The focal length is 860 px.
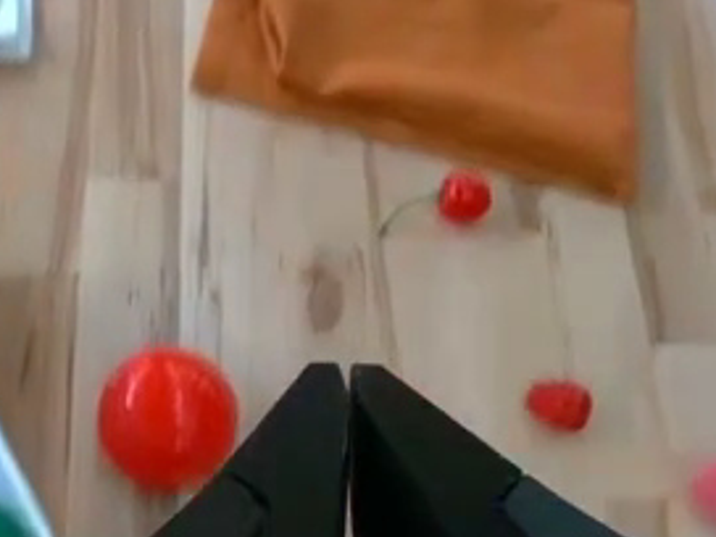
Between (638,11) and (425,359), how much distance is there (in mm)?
253

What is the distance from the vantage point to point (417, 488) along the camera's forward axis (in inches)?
2.88

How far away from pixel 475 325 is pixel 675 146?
160mm

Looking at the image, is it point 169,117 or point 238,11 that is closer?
point 169,117

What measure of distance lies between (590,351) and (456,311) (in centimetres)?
6.6

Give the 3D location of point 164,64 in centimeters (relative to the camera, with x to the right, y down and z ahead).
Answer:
(-9.7, -10.2, 41.7)

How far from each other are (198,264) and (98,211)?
52mm

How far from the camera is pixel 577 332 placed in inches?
16.18

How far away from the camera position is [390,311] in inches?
15.50

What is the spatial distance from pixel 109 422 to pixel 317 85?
19.8 cm

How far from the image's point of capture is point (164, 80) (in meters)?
0.413

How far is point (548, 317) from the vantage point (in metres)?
0.411

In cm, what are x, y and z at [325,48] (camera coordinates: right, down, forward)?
(-1.7, -11.2, 43.3)

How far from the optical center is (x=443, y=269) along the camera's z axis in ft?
1.339

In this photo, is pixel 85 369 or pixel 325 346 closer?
pixel 85 369

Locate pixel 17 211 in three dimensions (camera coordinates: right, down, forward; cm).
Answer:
(-15.3, -2.5, 37.0)

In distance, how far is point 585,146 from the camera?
43.4 centimetres

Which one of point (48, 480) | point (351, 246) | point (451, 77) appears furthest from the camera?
point (451, 77)

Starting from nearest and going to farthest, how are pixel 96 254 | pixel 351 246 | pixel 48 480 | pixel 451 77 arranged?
pixel 48 480 → pixel 96 254 → pixel 351 246 → pixel 451 77

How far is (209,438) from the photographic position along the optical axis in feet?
1.049

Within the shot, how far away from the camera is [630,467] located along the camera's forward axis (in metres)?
0.391

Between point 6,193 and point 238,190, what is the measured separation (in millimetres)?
105

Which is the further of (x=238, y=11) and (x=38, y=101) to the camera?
(x=238, y=11)
